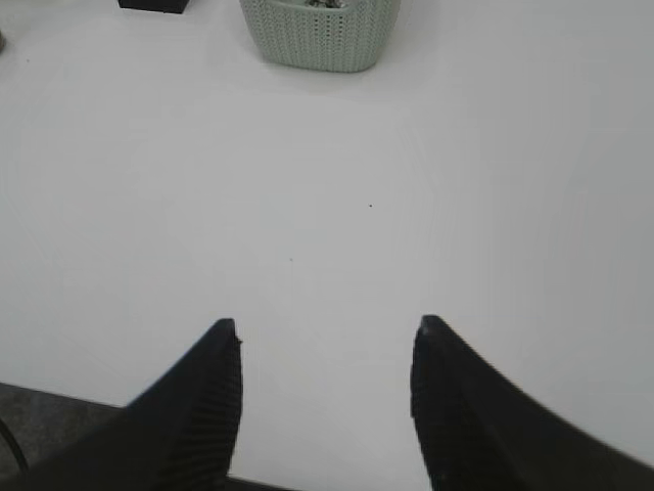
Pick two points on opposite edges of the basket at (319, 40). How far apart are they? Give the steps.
Actual span ≈ 12.6 cm
Opposite edges: (251, 36), (388, 36)
Span in pixels = 388 - 251 = 137 px
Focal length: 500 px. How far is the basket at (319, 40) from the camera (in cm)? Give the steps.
Depth = focal length × actual span / span in pixels = 500 × 12.6 / 137 = 46.0 cm
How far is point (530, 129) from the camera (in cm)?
44.7
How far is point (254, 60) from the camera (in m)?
0.498
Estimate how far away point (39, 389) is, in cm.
32.6
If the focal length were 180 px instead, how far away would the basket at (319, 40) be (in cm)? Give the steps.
Depth = focal length × actual span / span in pixels = 180 × 12.6 / 137 = 16.6 cm
